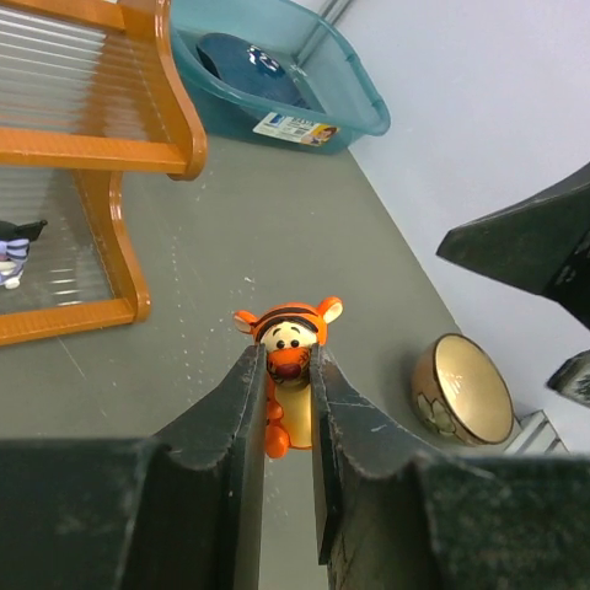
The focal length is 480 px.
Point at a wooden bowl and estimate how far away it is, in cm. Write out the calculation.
Pixel: (460, 398)
Endpoints: (422, 356), (505, 439)
Apparent span = √((505 - 422)² + (439 - 356)²) = 117 px
True span ≈ 13.2 cm
Depth = focal length × true span / apparent span = 480 × 13.2 / 117 = 54.2 cm
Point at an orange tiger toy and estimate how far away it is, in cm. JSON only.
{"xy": [288, 328], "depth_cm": 14.4}
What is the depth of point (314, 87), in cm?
80.7
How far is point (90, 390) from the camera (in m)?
0.36
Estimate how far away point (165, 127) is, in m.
0.32
